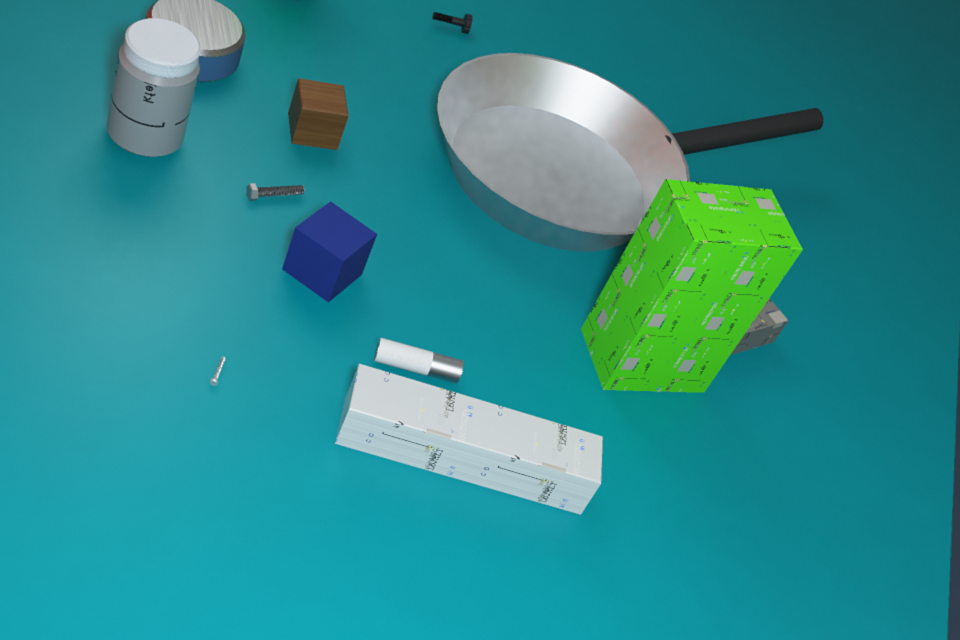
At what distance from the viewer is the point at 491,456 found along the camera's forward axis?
93.3 centimetres

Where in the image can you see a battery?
(418,360)

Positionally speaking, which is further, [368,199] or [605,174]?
[605,174]

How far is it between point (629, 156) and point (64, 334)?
57.6cm

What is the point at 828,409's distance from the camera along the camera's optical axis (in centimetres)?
113.6

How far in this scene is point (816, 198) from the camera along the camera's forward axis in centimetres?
134.9

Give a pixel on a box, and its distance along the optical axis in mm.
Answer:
[688,286], 987 mm

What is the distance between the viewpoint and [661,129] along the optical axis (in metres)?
1.263

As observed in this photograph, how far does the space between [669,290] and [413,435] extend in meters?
0.218

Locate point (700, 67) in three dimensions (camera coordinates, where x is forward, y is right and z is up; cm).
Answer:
(144.8, 23.7, 27.1)

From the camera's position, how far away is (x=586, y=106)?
1291mm

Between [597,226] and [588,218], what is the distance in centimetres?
1.1

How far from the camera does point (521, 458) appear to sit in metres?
0.932

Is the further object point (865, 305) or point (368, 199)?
point (865, 305)

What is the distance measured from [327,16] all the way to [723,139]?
394 mm

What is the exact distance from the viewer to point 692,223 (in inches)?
37.85

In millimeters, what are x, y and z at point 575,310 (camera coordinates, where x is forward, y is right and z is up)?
(1117, 79, 8)

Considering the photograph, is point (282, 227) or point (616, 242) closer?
point (282, 227)

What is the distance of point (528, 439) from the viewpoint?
0.946m
